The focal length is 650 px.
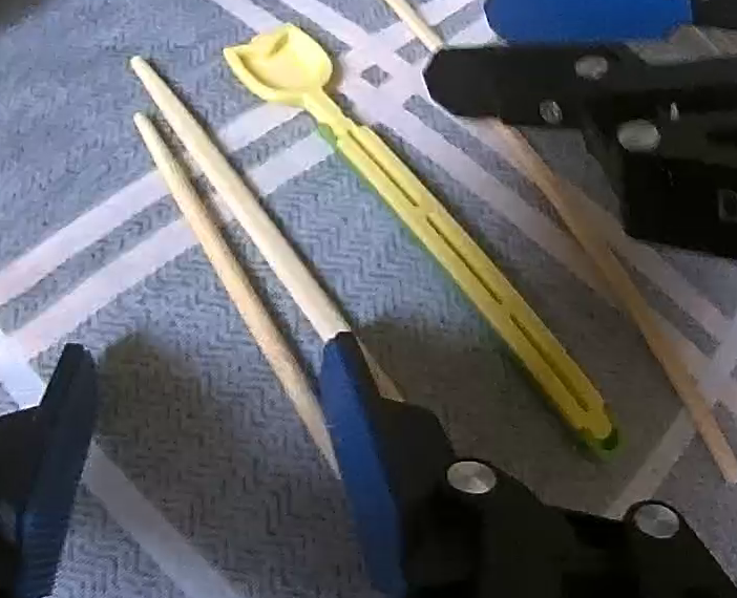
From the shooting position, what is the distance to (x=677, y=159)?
0.085m

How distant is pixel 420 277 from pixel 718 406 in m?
0.088

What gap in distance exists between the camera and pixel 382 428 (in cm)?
9.7

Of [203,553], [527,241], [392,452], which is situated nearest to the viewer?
[392,452]

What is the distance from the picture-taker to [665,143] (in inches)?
3.50

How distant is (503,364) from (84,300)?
93mm

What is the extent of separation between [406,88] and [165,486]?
119mm

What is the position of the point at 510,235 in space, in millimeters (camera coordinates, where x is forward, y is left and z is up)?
(158, -36, 15)

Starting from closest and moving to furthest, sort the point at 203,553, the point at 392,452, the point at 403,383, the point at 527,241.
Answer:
the point at 392,452
the point at 203,553
the point at 403,383
the point at 527,241

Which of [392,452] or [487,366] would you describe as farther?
[487,366]

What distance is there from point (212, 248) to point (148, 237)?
1.5cm

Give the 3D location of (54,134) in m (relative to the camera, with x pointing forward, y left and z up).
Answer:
(0.144, 0.078, 0.040)

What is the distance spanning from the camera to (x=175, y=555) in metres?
0.114

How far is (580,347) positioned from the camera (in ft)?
0.489

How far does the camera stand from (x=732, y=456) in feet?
0.475

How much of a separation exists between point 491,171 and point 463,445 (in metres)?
0.071

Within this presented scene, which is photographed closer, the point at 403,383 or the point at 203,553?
the point at 203,553

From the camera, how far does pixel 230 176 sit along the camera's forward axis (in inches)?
5.82

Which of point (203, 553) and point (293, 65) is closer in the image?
point (203, 553)

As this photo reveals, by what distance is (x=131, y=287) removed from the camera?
0.437ft

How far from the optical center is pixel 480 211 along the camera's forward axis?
0.521 ft

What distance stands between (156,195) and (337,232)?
4.3 cm

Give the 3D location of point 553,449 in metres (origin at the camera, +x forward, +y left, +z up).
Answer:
(0.138, -0.042, -0.034)
